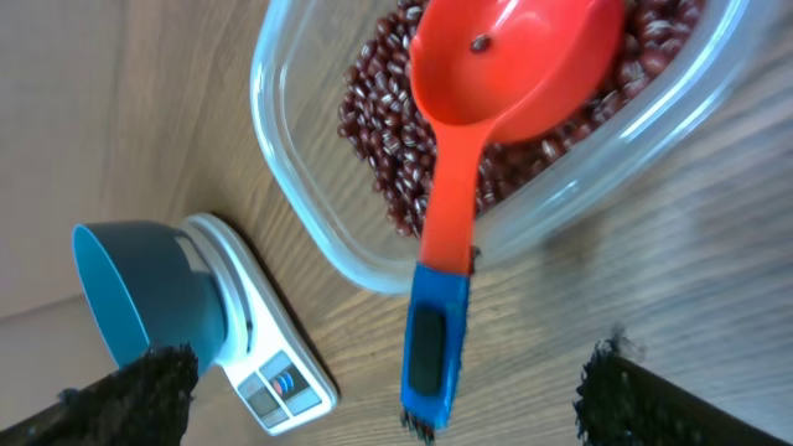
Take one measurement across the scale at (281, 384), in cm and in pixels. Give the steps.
Actual size ≈ 20.4 cm
Opposite edges: (182, 225), (304, 422)
Size in pixels = √((304 - 182)² + (422 - 225)²) = 232 px
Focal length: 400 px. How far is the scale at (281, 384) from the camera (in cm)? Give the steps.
Distance from the camera = focal length × actual size / size in pixels = 400 × 20.4 / 232 = 35.2 cm
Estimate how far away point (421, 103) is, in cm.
13.2
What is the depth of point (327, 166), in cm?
26.3
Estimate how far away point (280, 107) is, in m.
0.168
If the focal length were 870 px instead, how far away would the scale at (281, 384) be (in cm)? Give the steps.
Distance from the camera = focal length × actual size / size in pixels = 870 × 20.4 / 232 = 76.5 cm
